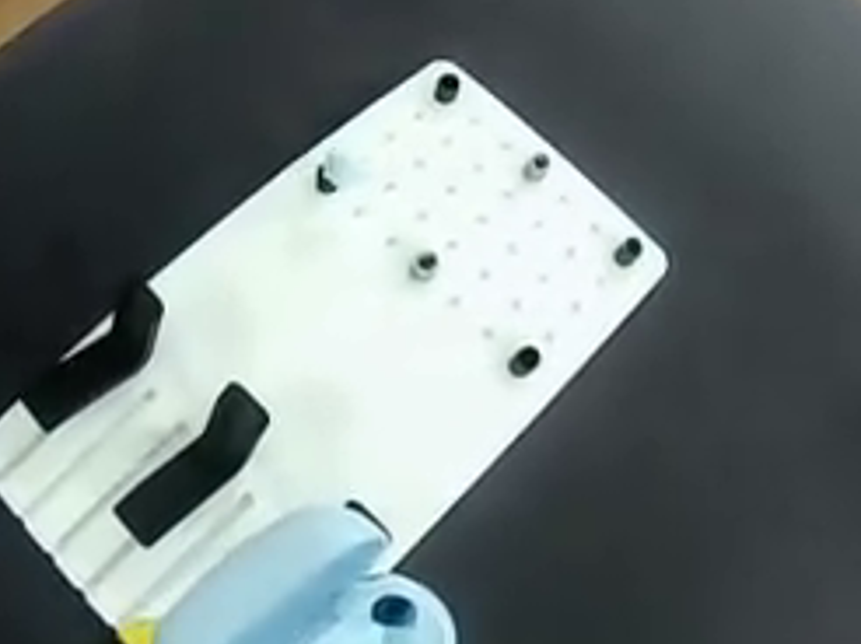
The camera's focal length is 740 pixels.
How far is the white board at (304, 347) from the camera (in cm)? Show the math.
Physical size ~ 15.8 cm
Endpoints: (204, 237), (449, 506)
Apparent size = sqrt((449 - 204)**2 + (506 - 237)**2) = 364 px
Distance = focal length * physical size / apparent size = 740 * 15.8 / 364 = 32.1 cm
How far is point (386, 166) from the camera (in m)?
0.33
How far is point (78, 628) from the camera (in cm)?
26.7
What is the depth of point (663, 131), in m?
0.38
